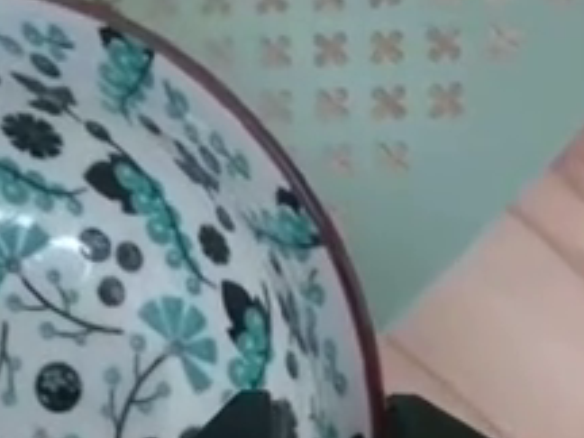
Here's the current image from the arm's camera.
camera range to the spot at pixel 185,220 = 5.4 in
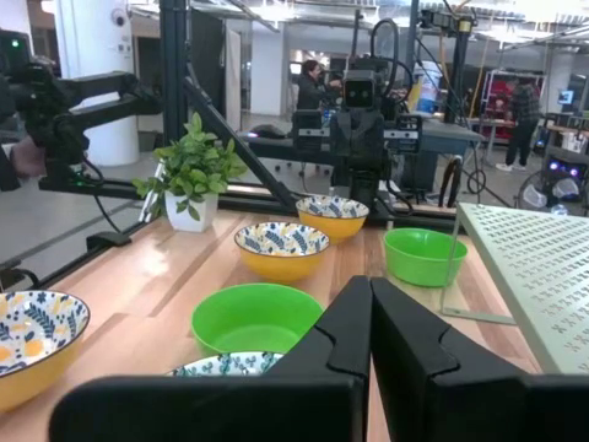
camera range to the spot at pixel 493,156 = 155.5 in
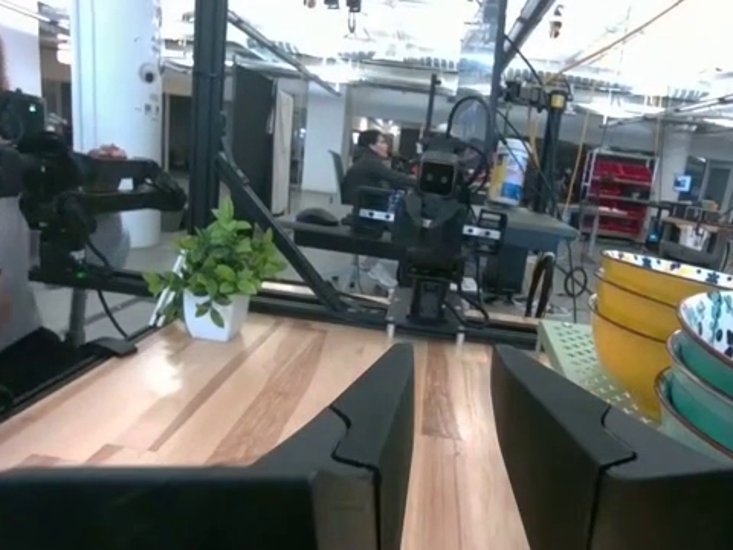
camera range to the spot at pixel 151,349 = 24.6 in
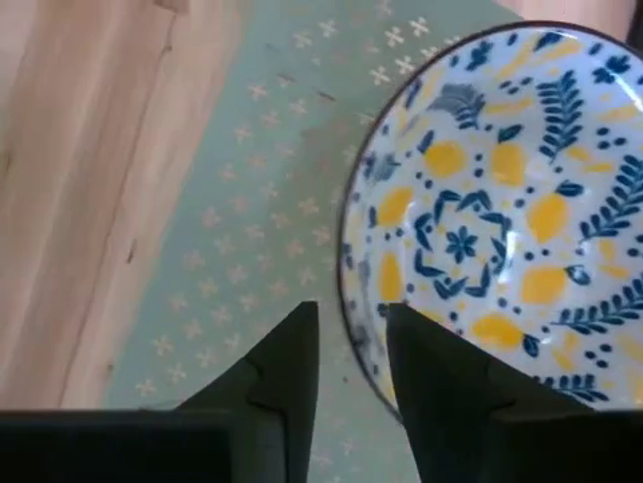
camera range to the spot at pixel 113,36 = 10.6 in
